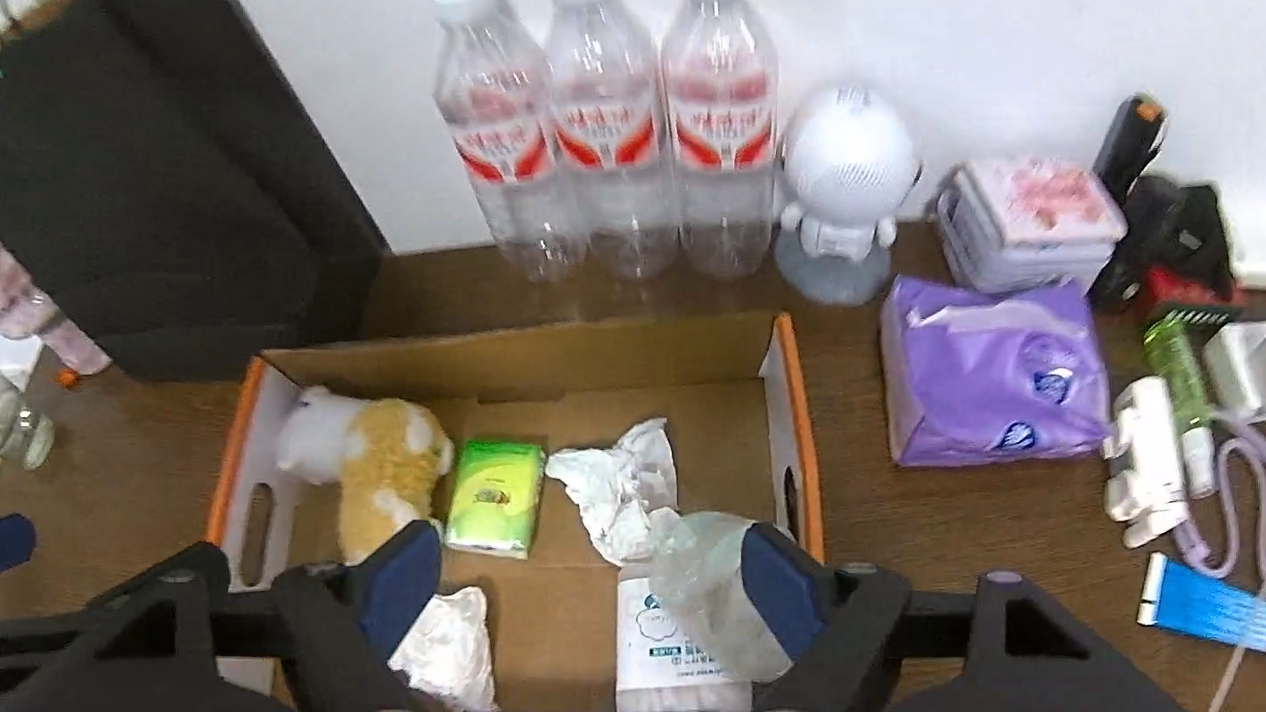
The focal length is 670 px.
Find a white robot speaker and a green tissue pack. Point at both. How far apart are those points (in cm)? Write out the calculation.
White robot speaker: pixel (845, 180), depth ≈ 33.8 cm
Green tissue pack: pixel (494, 494), depth ≈ 37.0 cm
Offset in the image plane ≈ 26.2 cm
Depth offset = 37.0 − 33.8 = 3.2 cm
Straight-line distance = √(offset in the image plane² + depth offset²) = √(26.2² + 3.2²) = 26.4 cm
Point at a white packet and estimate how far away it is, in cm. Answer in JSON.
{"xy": [668, 643], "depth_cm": 29.1}
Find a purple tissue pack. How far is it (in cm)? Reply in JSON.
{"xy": [989, 380], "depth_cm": 31.4}
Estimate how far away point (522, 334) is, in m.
0.364
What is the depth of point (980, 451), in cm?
31.6
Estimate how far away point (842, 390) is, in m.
0.387
